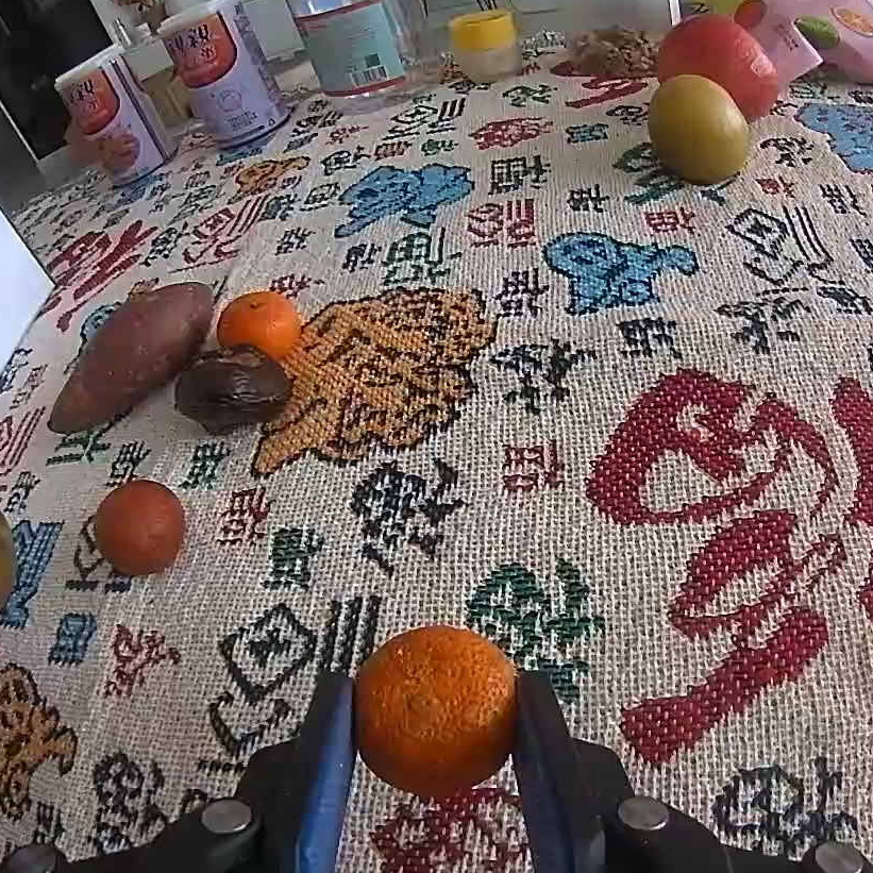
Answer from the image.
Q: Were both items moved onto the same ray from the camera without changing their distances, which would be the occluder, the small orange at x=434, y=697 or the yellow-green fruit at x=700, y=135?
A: the small orange
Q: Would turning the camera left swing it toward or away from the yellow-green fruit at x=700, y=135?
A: away from
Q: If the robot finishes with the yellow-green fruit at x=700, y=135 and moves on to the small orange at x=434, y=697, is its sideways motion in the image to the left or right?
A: left
